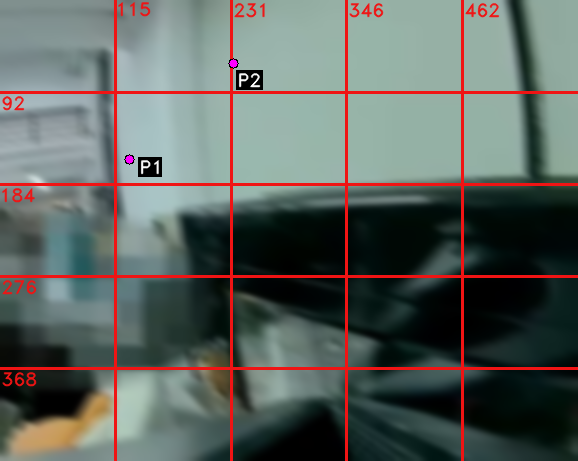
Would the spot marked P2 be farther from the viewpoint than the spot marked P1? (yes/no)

no

